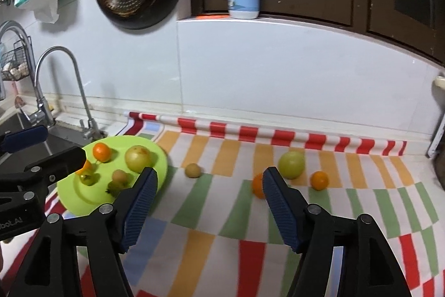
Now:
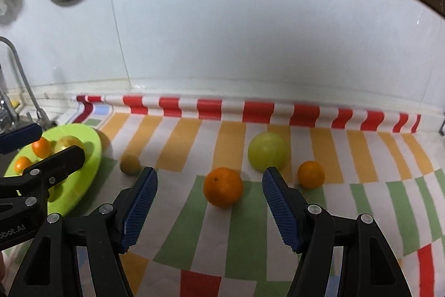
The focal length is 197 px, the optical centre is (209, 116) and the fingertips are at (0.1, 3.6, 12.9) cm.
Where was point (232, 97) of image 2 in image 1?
[264, 125]
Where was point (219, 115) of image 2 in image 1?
[254, 138]
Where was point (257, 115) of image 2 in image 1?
[281, 140]
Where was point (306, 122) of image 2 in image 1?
[316, 146]
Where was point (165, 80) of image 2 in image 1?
[214, 109]
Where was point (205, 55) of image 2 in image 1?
[249, 93]
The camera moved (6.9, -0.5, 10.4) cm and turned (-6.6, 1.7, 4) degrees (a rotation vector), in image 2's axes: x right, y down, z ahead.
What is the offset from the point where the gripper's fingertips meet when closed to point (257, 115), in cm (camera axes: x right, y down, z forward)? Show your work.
In image 1: (281, 140)
Lens distortion: too large to triangulate
Depth by eye ≈ 29.6 cm
Right of the camera = (x − centre x) × depth ÷ focal length = (257 − 209) × 29.6 ÷ 197 = 7.2 cm
Down from the camera = (y − centre y) × depth ÷ focal length = (115 − 116) × 29.6 ÷ 197 = -0.2 cm
Offset = (right, down, depth) − fingertips = (7.2, -0.2, 29.6) − (0.1, 3.6, 12.9) = (7.1, -3.8, 16.7) cm
If I closed now, would that point be between the fingertips? no
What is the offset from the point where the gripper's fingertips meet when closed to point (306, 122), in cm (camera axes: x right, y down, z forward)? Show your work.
In image 1: (316, 146)
Lens distortion: too large to triangulate
Depth by eye ≈ 28.2 cm
Right of the camera ≈ 15.2 cm
Down from the camera ≈ 1.0 cm
Offset = (right, down, depth) − fingertips = (15.2, 1.0, 28.2) − (0.1, 3.6, 12.9) = (15.1, -2.6, 15.3) cm
If I closed now, would that point be between the fingertips? no
